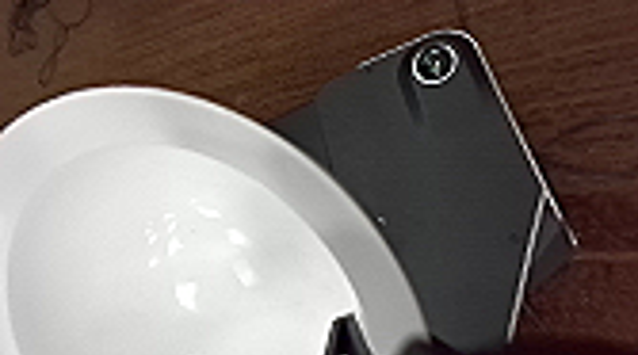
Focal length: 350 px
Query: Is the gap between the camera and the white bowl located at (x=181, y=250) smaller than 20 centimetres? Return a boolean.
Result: true
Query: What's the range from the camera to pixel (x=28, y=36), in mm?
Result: about 1030 millimetres
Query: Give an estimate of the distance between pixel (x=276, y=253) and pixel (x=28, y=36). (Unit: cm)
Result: about 130.6 centimetres
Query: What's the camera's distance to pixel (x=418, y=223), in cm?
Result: about 41.1 centimetres
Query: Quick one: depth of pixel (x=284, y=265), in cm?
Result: about 14.4 centimetres
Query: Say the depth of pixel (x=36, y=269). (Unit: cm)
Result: about 15.0 centimetres
